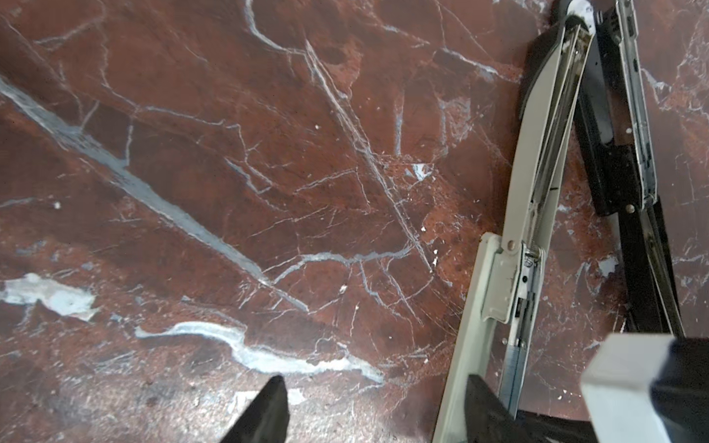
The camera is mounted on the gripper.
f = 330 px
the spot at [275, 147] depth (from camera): 17 centimeters.
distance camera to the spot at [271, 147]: 17 centimeters.
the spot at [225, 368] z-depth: 17 centimeters.
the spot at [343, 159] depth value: 18 centimeters.
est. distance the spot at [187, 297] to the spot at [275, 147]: 8 centimeters.
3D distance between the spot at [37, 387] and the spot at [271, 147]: 14 centimeters.
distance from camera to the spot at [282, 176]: 17 centimeters.
